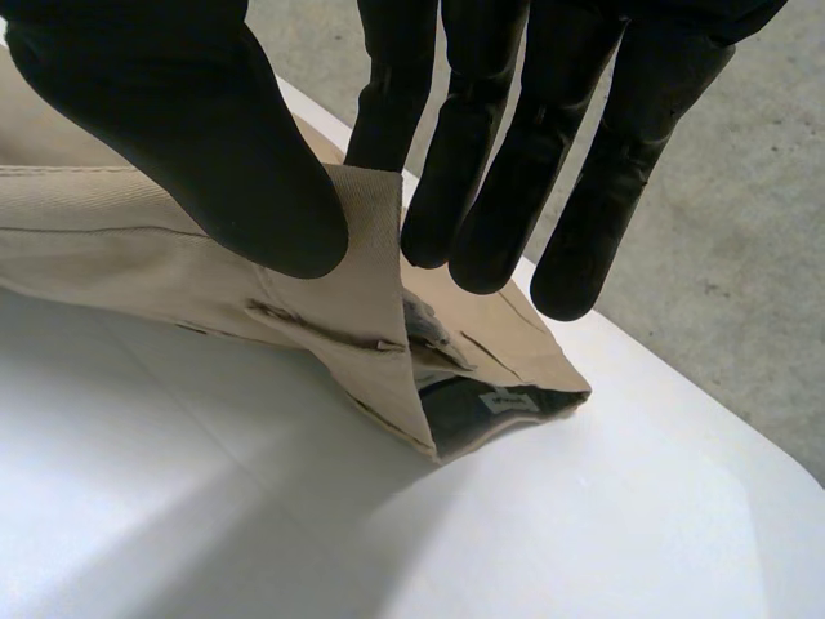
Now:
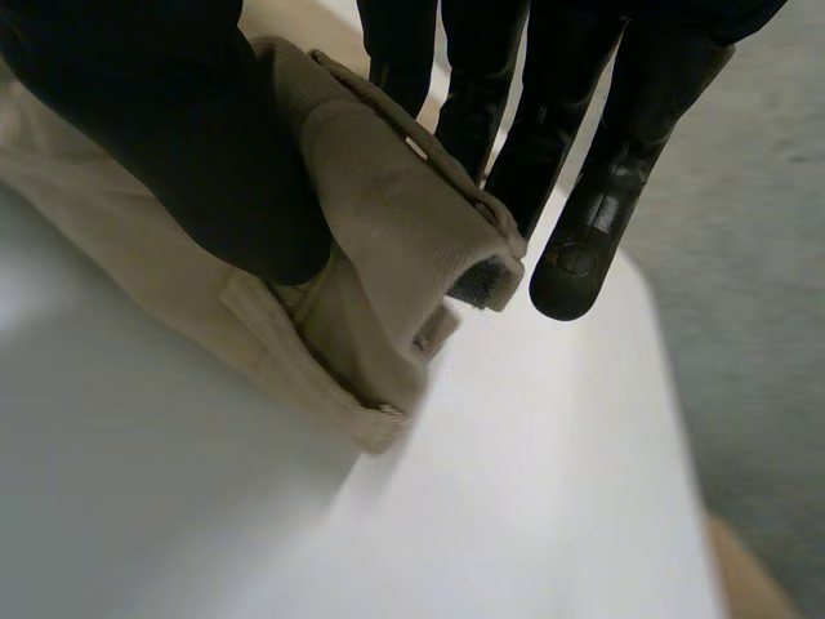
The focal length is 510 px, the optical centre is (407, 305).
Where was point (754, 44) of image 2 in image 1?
out of view
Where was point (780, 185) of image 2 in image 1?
out of view
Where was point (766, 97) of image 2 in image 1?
out of view
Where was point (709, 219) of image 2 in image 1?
out of view
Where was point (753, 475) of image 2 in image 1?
out of view
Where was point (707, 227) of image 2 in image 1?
out of view
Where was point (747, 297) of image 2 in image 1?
out of view
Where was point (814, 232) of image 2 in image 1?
out of view
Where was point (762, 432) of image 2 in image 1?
out of view
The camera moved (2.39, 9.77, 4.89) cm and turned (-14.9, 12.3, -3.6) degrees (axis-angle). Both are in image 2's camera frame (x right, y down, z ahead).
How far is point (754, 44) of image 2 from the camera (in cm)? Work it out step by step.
In image 1: out of view, so can't triangulate
Estimated depth ≈ 52.9 cm
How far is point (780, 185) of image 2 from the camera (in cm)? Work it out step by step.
In image 1: out of view, so can't triangulate
Estimated depth ≈ 58.0 cm
